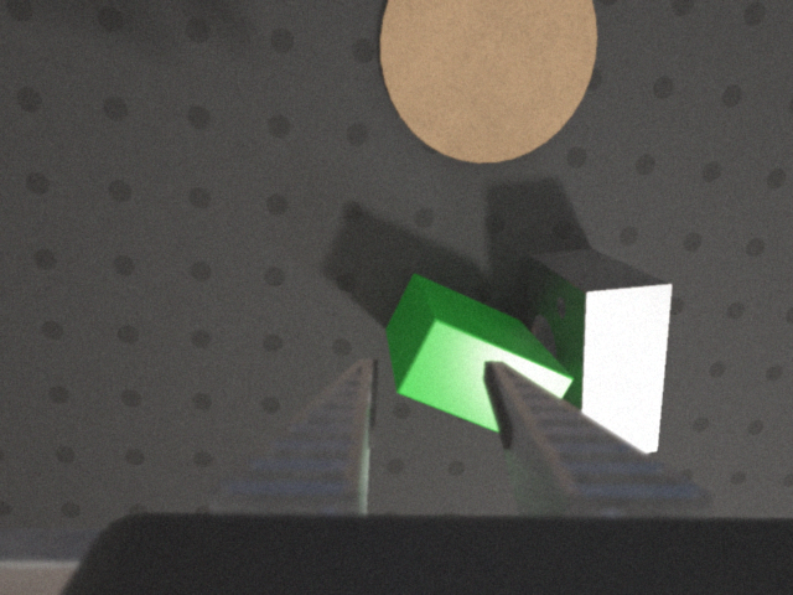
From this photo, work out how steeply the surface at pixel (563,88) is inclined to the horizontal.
0 deg
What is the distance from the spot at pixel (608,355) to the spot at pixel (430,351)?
3.0 in
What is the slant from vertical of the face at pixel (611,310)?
90 deg
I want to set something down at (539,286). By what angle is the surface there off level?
90 deg
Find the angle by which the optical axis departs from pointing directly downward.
18 deg
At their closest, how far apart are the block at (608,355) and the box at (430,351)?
0.2 in
